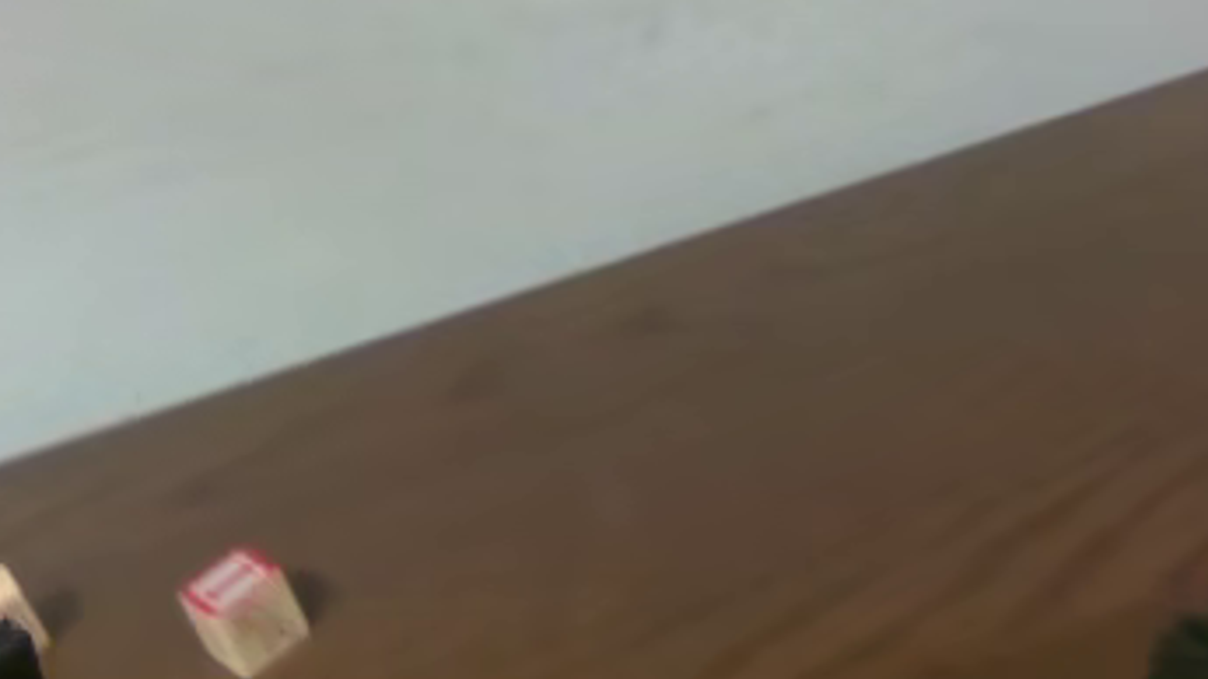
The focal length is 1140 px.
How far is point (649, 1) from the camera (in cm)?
61.1
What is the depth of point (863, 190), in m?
0.646
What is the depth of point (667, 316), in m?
0.573
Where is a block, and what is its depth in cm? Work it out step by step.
Location: (243, 607)
Opposite edges: (213, 564), (276, 658)
Apparent span = sqrt((276 - 213)**2 + (658 - 564)**2) = 113 px
Actual span ~ 4.1 cm
Depth = focal length * actual span / apparent span = 1140 * 4.1 / 113 = 41.4 cm
